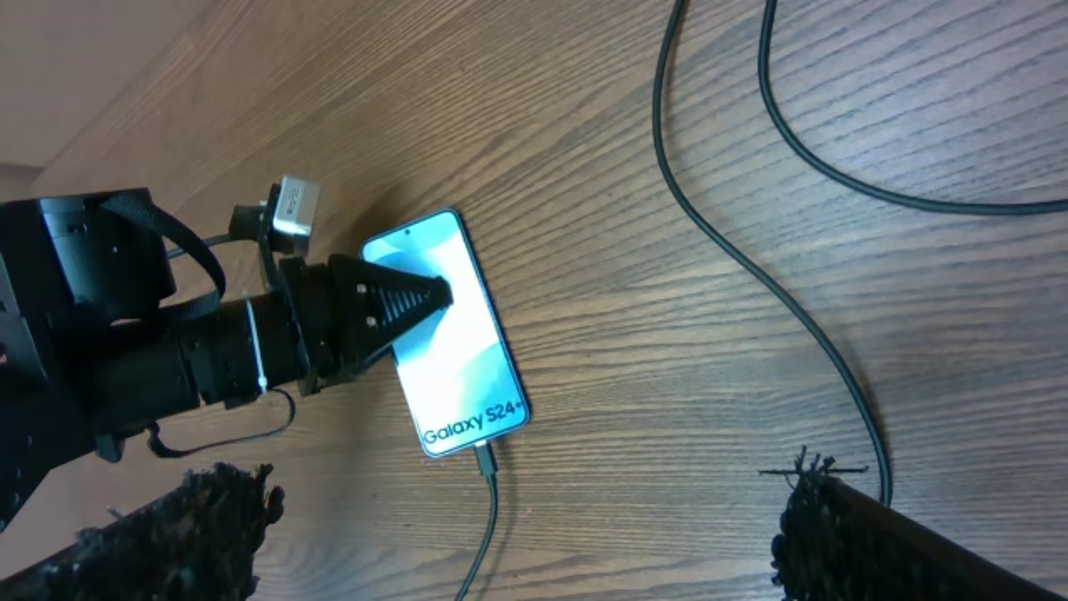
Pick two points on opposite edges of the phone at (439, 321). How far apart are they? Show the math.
Real size ~ 16.0 cm
Opposite edges: (407, 224), (479, 439)
Apparent size = sqrt((479 - 407)**2 + (439 - 224)**2) = 227 px
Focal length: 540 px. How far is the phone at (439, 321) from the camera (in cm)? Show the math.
Depth = focal length * real size / apparent size = 540 * 16.0 / 227 = 38.1 cm
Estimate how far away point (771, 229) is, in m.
0.281
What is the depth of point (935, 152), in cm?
24.3
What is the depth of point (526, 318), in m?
0.364
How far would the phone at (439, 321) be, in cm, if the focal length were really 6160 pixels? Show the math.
Depth = focal length * real size / apparent size = 6160 * 16.0 / 227 = 434.2 cm
